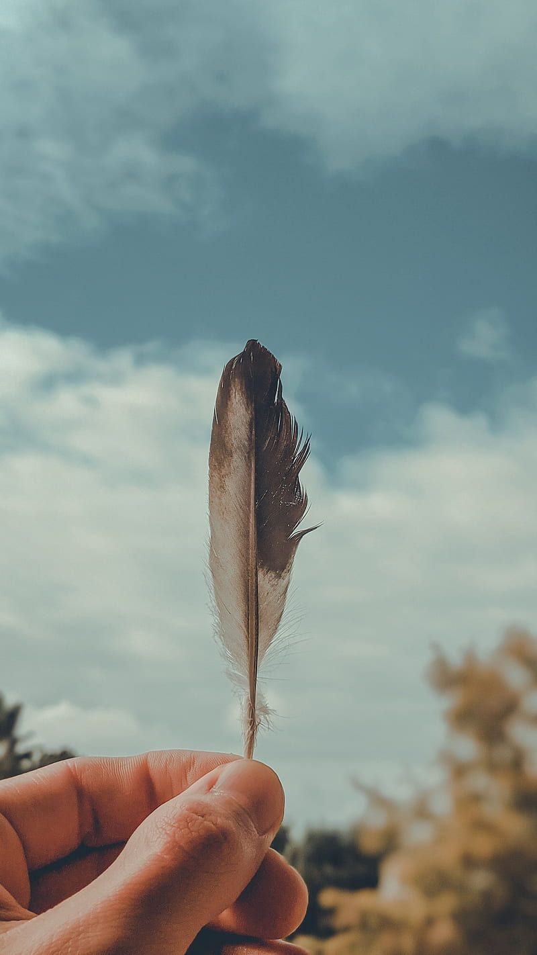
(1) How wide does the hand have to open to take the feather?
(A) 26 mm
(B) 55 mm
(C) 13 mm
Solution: A
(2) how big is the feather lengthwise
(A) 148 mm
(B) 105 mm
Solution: B
